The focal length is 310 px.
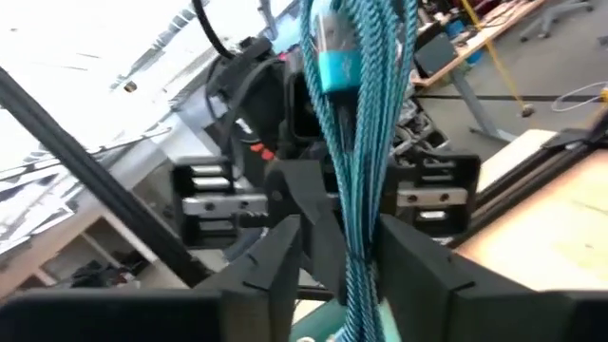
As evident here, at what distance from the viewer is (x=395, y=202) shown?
0.572 ft

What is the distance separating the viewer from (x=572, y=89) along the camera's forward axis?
2321 mm

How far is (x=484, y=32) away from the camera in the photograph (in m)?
2.09

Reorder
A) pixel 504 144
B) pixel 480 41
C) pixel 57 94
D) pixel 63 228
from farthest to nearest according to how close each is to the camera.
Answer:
pixel 63 228, pixel 57 94, pixel 504 144, pixel 480 41

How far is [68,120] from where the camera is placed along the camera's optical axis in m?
3.86

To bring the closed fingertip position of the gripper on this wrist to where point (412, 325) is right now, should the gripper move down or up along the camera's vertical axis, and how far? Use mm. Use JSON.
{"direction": "down", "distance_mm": 19}

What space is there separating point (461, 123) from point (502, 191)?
2850mm

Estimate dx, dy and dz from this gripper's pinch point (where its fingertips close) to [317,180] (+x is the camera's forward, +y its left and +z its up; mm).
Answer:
(47, 4, 15)

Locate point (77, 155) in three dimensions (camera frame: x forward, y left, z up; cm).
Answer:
(50.6, 37.7, 3.0)

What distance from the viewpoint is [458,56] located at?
2.07m

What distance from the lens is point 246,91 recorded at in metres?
0.23

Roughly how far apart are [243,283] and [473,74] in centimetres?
467.6

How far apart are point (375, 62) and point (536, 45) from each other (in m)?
4.48

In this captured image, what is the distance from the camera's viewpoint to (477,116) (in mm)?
2531

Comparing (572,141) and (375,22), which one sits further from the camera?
(572,141)

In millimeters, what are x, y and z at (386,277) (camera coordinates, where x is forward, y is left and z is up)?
(91, -24, -31)

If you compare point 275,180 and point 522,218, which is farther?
point 522,218

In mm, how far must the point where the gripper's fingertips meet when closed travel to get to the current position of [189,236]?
112

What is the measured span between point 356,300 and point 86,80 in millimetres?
4567

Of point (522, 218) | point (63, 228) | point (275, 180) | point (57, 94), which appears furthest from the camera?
point (63, 228)

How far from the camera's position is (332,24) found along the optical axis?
9.4 centimetres

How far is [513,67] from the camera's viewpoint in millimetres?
3364

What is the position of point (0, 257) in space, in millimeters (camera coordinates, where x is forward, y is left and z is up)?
(4534, 4512, -1252)

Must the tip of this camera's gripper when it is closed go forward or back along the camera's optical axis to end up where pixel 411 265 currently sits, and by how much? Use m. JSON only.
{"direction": "back", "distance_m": 0.035}

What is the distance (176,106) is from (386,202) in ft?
16.88

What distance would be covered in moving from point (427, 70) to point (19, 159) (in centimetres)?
431.7

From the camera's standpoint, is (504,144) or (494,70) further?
(494,70)
